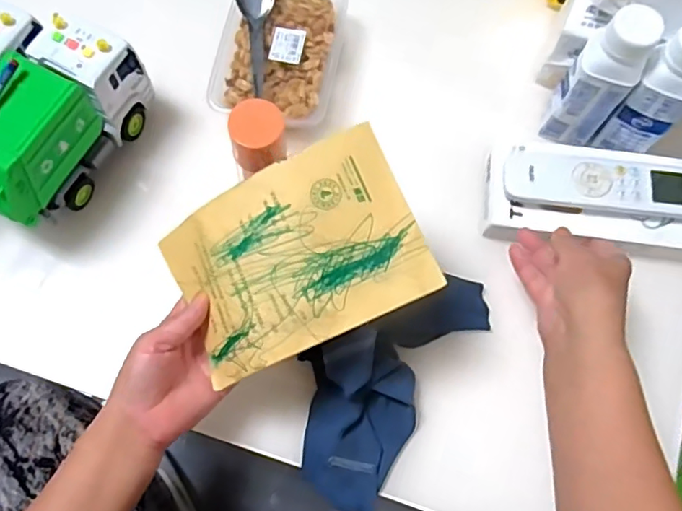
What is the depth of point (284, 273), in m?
0.39
